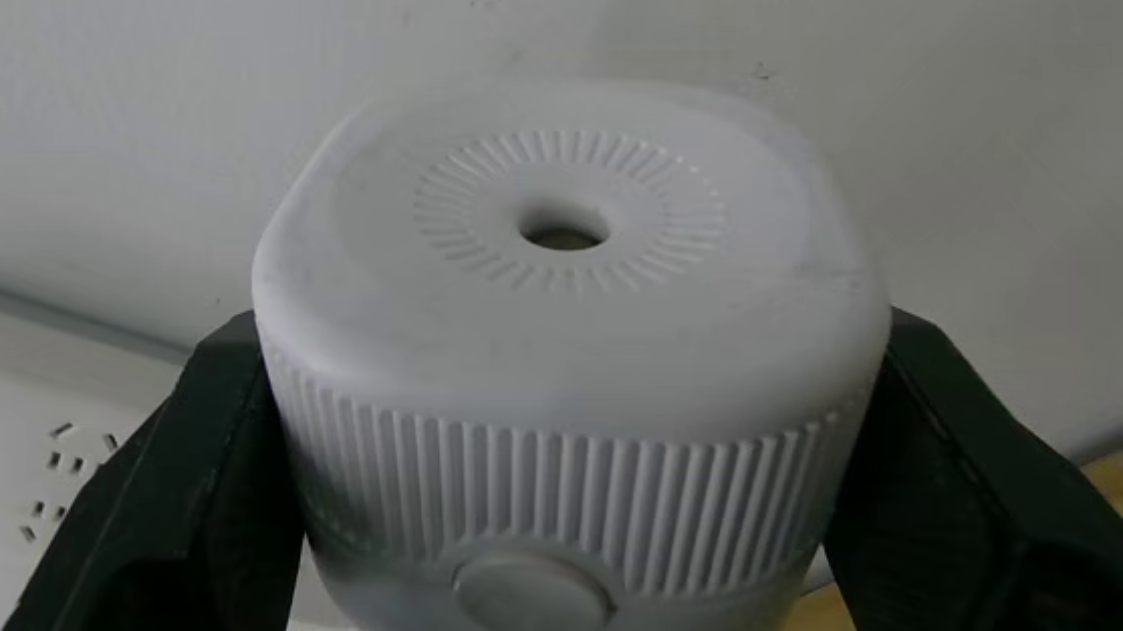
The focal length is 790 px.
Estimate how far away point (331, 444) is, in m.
0.07
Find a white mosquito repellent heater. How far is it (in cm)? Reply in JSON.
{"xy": [573, 319], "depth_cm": 6.4}
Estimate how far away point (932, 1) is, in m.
0.16
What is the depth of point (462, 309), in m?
0.07
